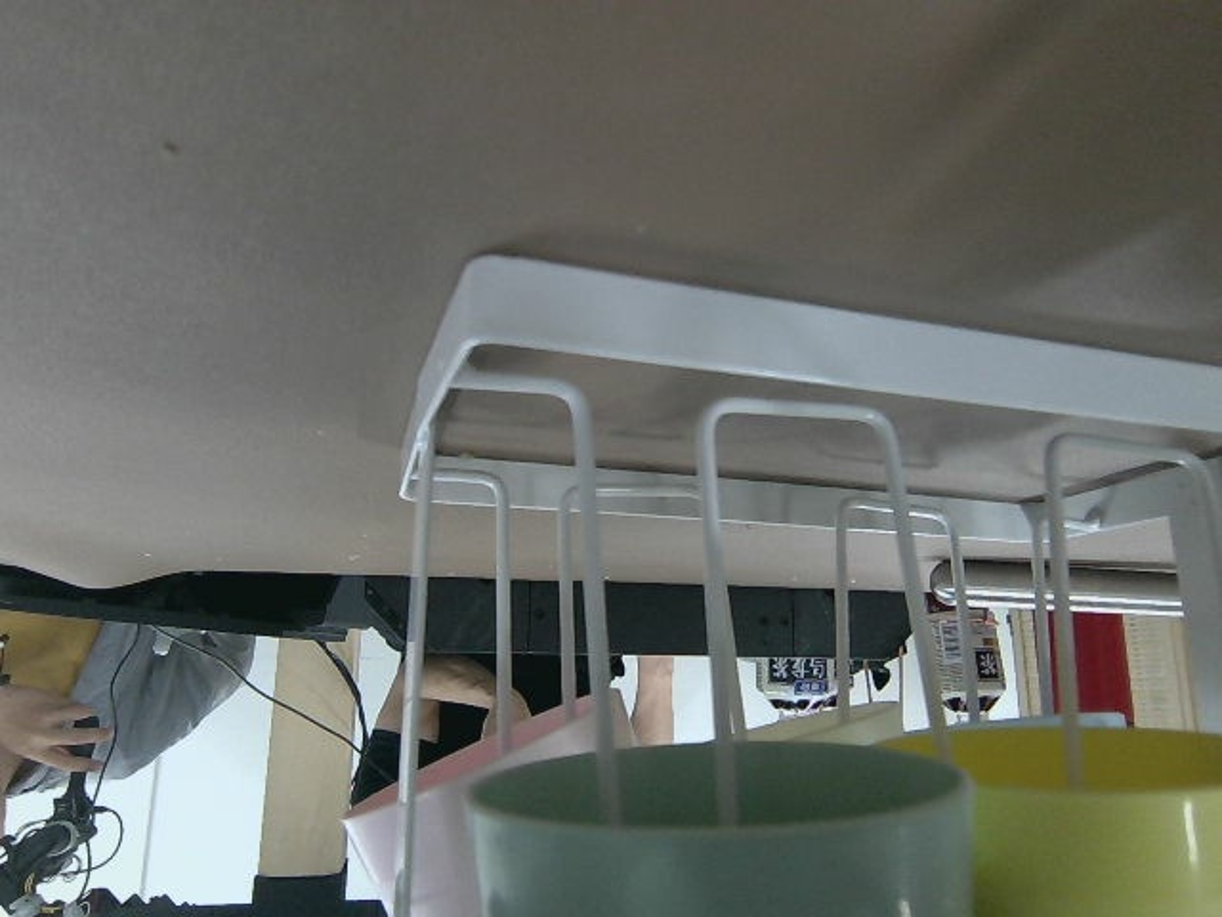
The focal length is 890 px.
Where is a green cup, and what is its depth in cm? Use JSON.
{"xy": [718, 830], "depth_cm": 10.3}
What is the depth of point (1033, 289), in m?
0.148
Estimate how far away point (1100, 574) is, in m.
0.482
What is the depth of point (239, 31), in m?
0.091
